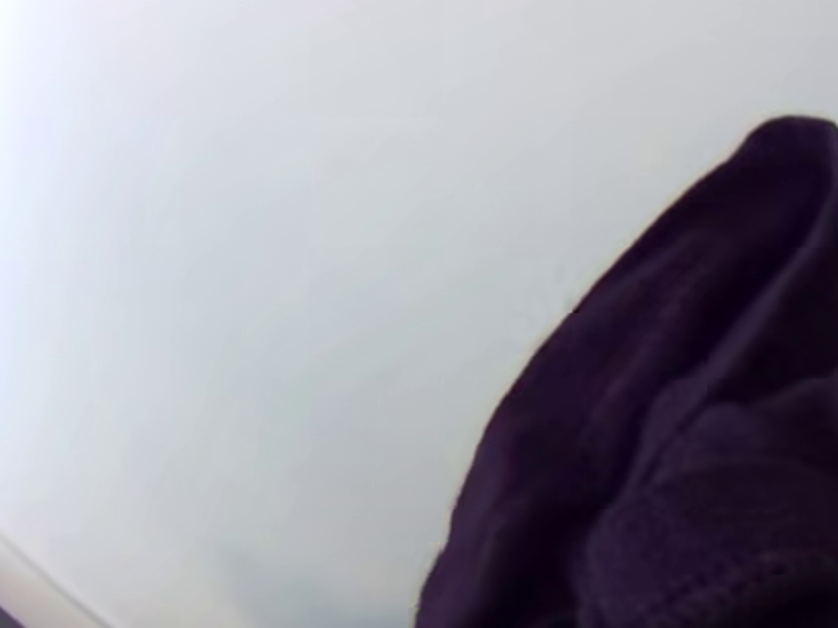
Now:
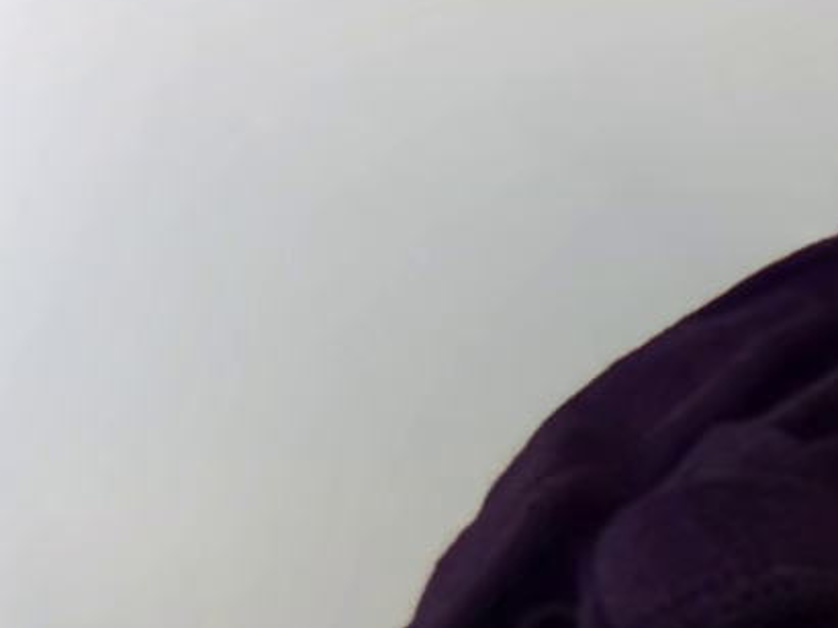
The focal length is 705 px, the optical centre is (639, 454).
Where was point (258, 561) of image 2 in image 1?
[581, 225]
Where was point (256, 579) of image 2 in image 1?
[575, 252]
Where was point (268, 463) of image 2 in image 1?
[609, 81]
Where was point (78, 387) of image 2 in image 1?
[324, 29]
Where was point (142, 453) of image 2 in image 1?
[418, 95]
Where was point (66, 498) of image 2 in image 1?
[301, 184]
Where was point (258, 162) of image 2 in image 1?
out of view
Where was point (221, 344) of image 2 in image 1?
out of view
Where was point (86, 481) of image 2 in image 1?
[333, 154]
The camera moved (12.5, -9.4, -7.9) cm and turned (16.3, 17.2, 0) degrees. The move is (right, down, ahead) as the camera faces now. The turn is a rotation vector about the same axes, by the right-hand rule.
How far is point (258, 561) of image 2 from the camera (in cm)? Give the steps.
Same point in image 1: (581, 225)
Lens distortion: too large to triangulate
Depth by eye ≈ 43.5 cm
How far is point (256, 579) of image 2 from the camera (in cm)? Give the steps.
Same point in image 1: (575, 252)
Lens distortion: too large to triangulate
Depth by eye ≈ 44.2 cm
